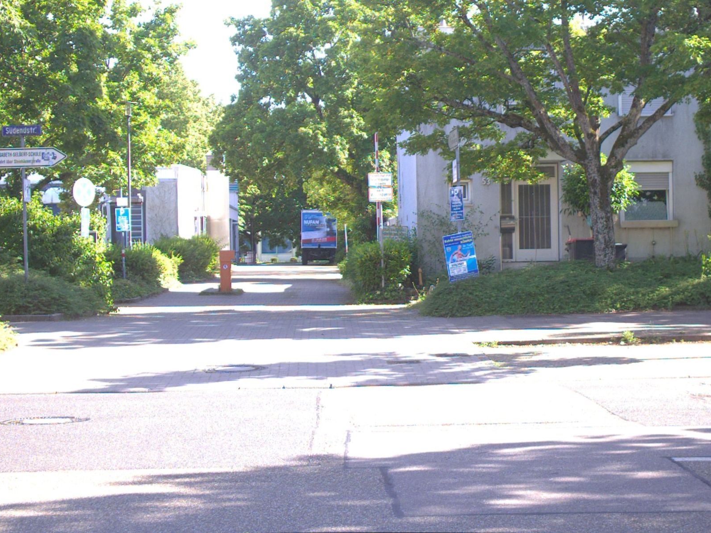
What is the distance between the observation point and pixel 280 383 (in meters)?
17.0

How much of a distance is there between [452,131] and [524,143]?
213 inches

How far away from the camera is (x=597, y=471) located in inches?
384

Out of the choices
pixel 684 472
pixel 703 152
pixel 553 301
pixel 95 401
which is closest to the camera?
pixel 684 472

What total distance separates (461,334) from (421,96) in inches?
344

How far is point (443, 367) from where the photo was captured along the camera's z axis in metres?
18.2

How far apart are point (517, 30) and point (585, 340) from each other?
23.8 ft

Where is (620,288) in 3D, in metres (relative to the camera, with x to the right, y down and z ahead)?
(4.63, 0.37, 26.57)

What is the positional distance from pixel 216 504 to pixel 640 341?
13540 millimetres

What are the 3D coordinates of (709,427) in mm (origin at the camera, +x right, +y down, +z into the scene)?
(2771, 1256, 11871)

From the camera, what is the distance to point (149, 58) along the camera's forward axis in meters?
44.3

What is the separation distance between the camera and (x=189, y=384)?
56.5ft

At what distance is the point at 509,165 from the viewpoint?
1290 inches

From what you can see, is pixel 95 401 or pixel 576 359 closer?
pixel 95 401

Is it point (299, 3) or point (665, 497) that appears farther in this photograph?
point (299, 3)

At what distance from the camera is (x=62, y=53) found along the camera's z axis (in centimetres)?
2668

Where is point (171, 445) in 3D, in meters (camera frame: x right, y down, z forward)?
(-1.36, 1.32, 11.27)

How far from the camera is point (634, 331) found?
22.4 metres

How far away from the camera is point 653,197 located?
41.5 m

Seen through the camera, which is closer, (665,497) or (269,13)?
(665,497)

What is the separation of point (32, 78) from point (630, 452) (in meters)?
20.4

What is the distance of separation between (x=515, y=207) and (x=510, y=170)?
4.83m

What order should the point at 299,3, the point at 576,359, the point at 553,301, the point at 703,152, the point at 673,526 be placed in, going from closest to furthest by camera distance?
the point at 673,526 → the point at 576,359 → the point at 553,301 → the point at 703,152 → the point at 299,3
